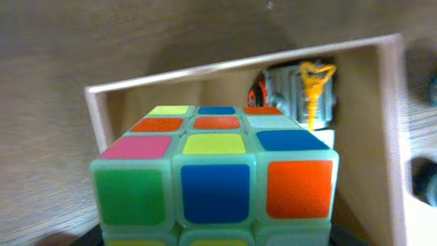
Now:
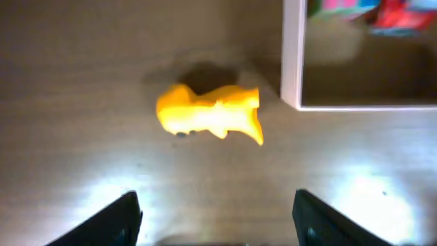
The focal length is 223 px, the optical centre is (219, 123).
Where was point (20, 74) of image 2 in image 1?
out of view
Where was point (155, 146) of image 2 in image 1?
out of view
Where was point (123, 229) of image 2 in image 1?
on the gripper
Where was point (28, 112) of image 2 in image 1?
out of view
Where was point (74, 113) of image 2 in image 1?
out of view
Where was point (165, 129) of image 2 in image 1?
out of view
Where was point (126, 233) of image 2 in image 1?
on the gripper
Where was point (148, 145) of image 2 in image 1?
out of view
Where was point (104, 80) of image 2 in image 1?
out of view
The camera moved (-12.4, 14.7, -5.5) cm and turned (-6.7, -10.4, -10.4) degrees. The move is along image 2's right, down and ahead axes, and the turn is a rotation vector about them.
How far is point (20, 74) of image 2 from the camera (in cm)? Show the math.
In image 1: out of view, so can't triangulate
Depth by eye ≈ 36.4 cm
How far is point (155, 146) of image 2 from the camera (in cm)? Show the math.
In image 1: out of view, so can't triangulate
Depth by eye ≈ 36.9 cm
